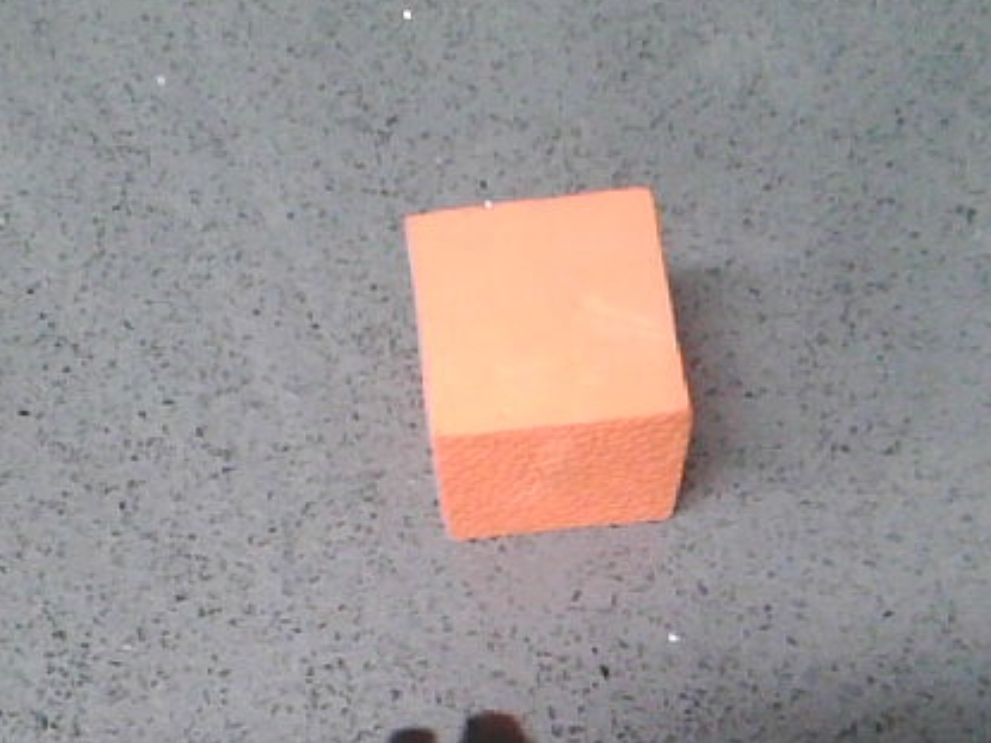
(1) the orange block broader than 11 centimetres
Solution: No.
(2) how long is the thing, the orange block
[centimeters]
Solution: 8.2
